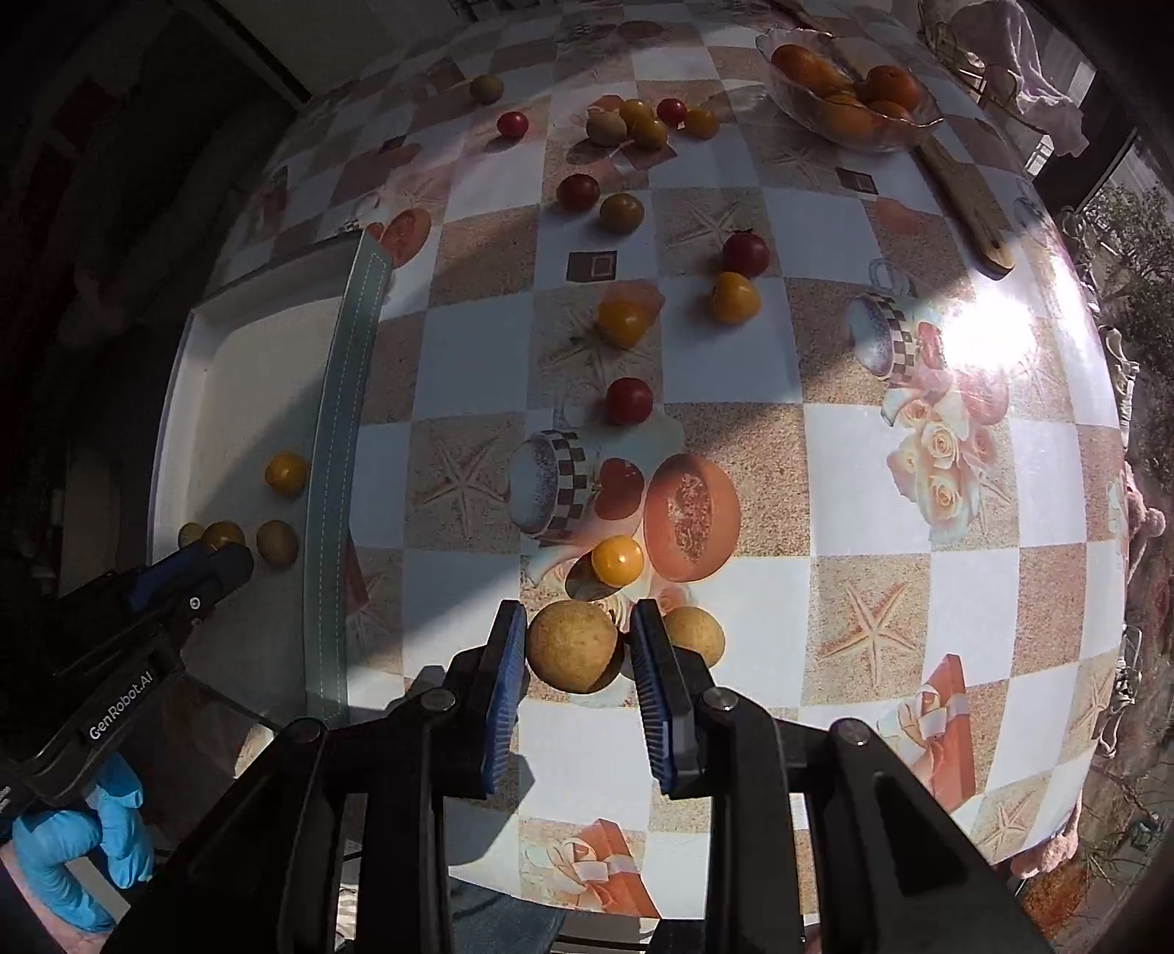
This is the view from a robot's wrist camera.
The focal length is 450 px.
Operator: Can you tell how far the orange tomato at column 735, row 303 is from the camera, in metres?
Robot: From the lens, the orange tomato at column 735, row 303 is about 0.173 metres away.
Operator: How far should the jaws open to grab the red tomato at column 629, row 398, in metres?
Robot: The red tomato at column 629, row 398 is approximately 0.019 metres in width.
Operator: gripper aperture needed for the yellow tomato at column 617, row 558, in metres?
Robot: The span of the yellow tomato at column 617, row 558 from edge to edge is 0.020 metres.
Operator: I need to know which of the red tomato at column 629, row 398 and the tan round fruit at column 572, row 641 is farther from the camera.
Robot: Between the tan round fruit at column 572, row 641 and the red tomato at column 629, row 398, the one that lies farther from the camera is the red tomato.
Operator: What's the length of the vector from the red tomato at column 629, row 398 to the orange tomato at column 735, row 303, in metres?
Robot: A straight line from the red tomato at column 629, row 398 to the orange tomato at column 735, row 303 would be 0.064 metres long.
